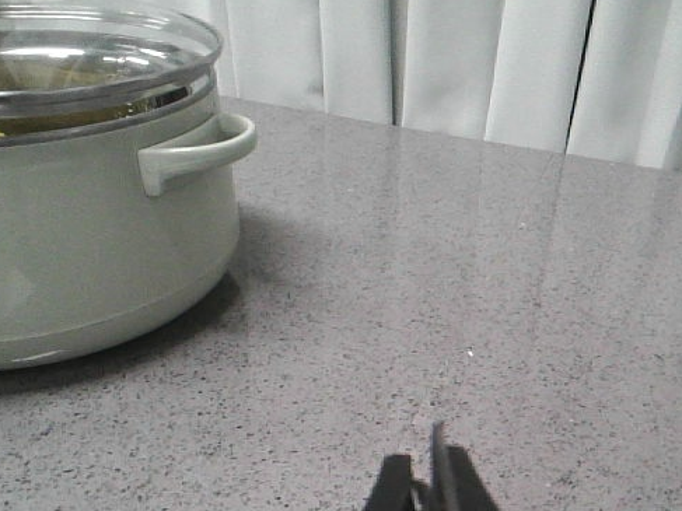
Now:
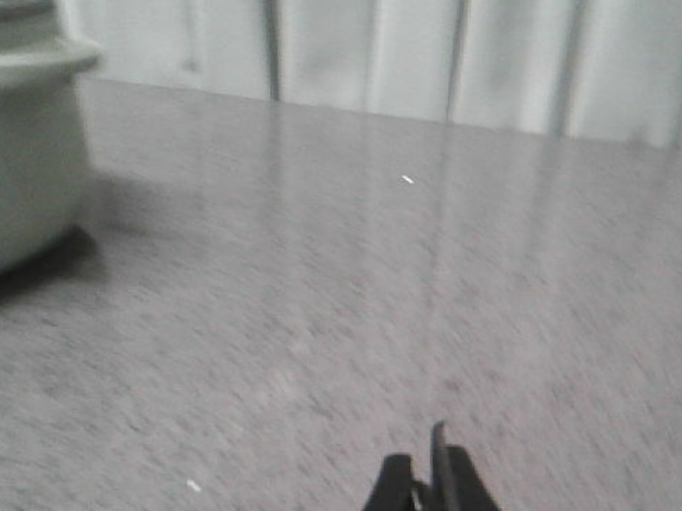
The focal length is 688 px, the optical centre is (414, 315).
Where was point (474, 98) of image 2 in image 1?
[591, 131]
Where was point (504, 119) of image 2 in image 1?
[623, 154]
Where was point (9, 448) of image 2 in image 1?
[175, 509]
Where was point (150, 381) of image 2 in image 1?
[289, 447]
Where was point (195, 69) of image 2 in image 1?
[321, 92]
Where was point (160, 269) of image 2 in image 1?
[294, 323]
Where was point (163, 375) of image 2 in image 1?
[300, 442]
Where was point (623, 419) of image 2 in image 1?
out of view
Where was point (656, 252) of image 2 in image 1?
out of view
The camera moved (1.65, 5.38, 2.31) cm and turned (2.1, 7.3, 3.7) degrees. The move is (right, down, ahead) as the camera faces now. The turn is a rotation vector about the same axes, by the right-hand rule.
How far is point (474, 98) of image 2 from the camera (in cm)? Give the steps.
Same point in image 1: (591, 131)
Lens distortion: small
Without the rotation = (591, 131) rotated by (-2.1, -7.3, -3.7) degrees = (488, 154)
Shift in y = 154 − 98 = 56 px
Pixels from centre = 154 − 315 = -161 px
Depth = (focal length × move down − pixels from centre × move ahead) / shift = (688 × 5.38 − (-161) × 2.31) / 56 = (3701.44 − (-371.91)) / 56 = 4073.35 / 56 = 72.7 cm
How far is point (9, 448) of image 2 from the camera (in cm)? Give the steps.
Same point in image 1: (175, 509)
Lens distortion: small
Without the rotation = (175, 509) rotated by (-2.1, -7.3, -3.7) degrees = (83, 567)
Shift in y = 567 − 448 = 119 px
Pixels from centre = 567 − 315 = 252 px
Depth = (focal length × move down − pixels from centre × move ahead) / shift = (688 × 5.38 − 252 × 2.31) / 119 = (3701.44 − 582.12) / 119 = 3119.32 / 119 = 26.2 cm
